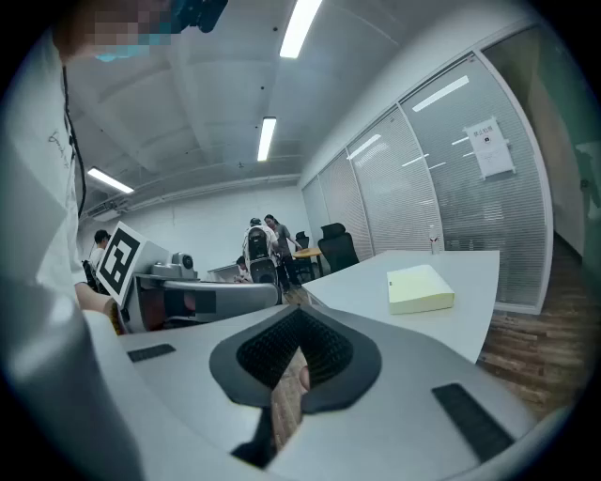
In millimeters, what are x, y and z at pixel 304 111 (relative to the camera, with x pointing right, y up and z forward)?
(38, 2537, 2292)

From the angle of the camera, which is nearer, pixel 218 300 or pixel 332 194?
pixel 218 300

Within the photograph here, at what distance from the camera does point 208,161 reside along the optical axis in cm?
312.1

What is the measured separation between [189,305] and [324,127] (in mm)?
3320

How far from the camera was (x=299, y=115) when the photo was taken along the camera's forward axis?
238.6cm

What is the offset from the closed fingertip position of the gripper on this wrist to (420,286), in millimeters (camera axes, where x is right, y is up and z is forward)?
(486, -146, 357)

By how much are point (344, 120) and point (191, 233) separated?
422.1 centimetres

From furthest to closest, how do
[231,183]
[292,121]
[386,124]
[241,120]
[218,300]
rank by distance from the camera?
1. [231,183]
2. [292,121]
3. [241,120]
4. [386,124]
5. [218,300]

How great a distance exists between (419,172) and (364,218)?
42.16 inches

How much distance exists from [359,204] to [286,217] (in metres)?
2.26

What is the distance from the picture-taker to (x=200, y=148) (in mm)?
2616

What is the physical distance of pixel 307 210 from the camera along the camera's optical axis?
4.12 m

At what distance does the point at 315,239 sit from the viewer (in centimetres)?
402.1

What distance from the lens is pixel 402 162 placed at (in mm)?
1362

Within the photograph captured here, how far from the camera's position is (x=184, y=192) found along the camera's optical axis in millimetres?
2834

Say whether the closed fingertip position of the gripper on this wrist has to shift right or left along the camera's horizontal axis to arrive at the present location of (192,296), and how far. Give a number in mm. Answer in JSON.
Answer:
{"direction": "left", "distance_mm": 80}

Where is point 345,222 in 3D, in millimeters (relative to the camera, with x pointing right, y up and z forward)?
(812, 293, 2646)

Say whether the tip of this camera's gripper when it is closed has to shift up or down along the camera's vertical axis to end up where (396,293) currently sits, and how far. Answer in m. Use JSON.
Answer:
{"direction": "down", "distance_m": 0.171}

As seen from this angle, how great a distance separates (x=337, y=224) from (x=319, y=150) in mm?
2007

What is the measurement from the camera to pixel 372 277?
83.5cm

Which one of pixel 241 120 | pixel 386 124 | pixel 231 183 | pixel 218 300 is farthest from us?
pixel 231 183

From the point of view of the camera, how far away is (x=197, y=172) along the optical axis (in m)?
3.12

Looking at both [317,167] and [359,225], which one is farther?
[317,167]

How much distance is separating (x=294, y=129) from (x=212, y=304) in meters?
3.70

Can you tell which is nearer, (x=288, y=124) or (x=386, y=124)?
(x=386, y=124)

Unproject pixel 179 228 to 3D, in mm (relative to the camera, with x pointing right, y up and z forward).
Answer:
(-3230, 227, 3031)

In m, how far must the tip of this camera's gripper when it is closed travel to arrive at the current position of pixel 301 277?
3.26
